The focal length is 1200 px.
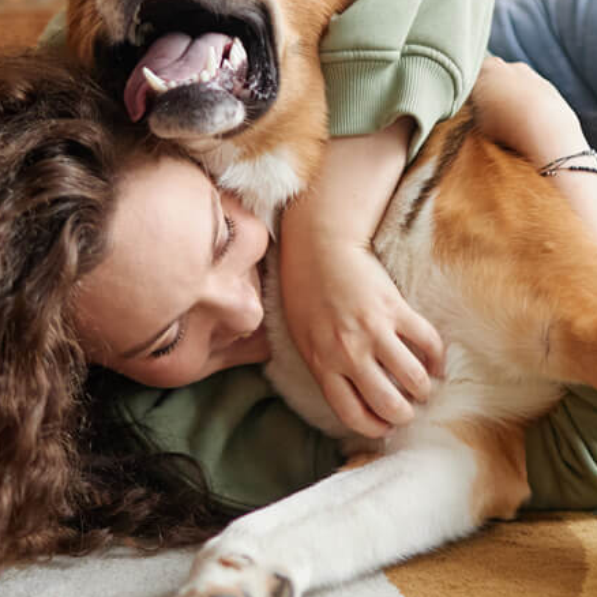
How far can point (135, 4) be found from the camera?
129 cm

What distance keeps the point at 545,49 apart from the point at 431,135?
57 centimetres

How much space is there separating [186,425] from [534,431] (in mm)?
380

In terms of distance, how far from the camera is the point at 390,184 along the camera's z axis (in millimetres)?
1300

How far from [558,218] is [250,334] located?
0.35m

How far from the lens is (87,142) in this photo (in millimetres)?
1154

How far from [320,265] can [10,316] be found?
1.10ft

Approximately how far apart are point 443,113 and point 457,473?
0.39 meters

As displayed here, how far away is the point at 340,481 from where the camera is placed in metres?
1.24

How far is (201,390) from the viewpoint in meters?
1.37

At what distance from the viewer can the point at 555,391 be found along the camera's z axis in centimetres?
129

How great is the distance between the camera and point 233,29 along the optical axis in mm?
1321

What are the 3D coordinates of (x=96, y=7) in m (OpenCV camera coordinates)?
(-0.23, -0.33, 1.34)

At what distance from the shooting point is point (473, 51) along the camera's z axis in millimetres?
1357

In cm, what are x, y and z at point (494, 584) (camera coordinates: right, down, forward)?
(18, 26, 115)

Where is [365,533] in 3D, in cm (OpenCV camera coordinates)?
(6, 22, 117)

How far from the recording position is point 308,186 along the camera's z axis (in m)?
1.31

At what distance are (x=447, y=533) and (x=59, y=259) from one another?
0.48m
